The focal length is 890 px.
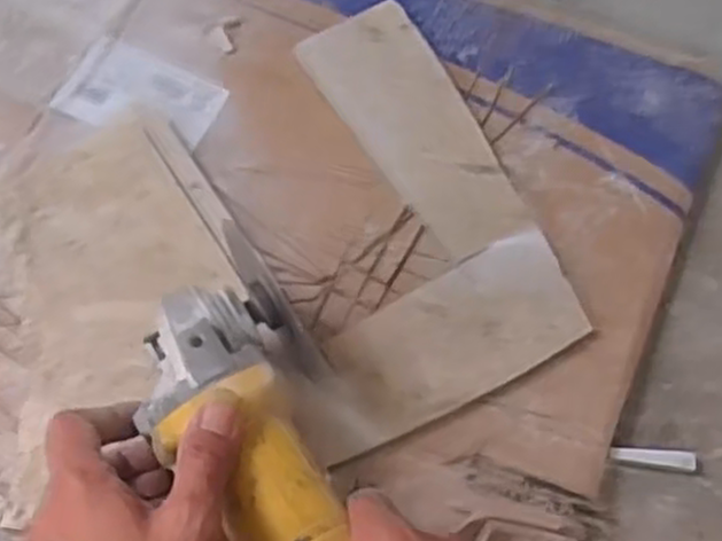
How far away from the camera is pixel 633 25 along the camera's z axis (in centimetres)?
66.9

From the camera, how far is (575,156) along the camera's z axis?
59.6 centimetres

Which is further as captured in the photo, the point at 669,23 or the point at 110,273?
the point at 669,23

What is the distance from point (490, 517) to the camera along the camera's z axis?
0.476 m

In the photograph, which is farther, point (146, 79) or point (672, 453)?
point (146, 79)

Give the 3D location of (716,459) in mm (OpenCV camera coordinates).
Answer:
(212, 112, 516)

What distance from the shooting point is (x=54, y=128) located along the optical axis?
60.3cm

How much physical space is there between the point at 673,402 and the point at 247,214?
0.293 meters

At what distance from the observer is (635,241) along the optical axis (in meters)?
0.567

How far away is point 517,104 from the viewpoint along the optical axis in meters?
0.619

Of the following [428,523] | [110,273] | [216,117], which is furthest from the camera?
[216,117]

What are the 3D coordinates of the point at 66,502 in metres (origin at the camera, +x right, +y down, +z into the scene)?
(-0.124, 0.098, 0.374)

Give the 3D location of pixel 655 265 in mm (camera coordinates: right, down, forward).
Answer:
(189, -3, 561)

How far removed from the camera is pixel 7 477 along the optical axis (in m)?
0.493

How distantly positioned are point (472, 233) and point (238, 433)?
222 mm

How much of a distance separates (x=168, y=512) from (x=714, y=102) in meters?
0.460

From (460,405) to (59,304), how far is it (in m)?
0.247

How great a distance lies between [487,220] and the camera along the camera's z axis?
56.7 cm

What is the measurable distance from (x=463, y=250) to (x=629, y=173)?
130 millimetres

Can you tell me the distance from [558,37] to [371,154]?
17.0 cm

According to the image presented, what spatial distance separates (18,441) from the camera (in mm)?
501

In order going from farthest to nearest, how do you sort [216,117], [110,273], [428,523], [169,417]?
[216,117]
[110,273]
[428,523]
[169,417]

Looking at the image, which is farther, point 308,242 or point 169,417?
point 308,242
